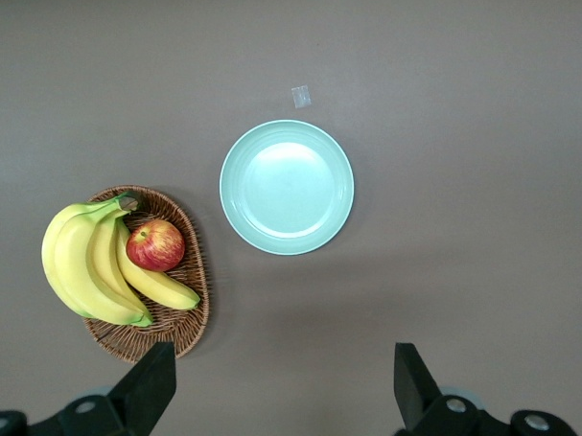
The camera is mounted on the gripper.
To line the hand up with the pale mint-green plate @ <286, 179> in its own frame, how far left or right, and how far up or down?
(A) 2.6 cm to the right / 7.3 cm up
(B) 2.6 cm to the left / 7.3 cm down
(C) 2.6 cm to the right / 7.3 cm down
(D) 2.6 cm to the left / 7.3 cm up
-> D
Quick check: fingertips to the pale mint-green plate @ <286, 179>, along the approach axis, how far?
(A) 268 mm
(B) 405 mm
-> B
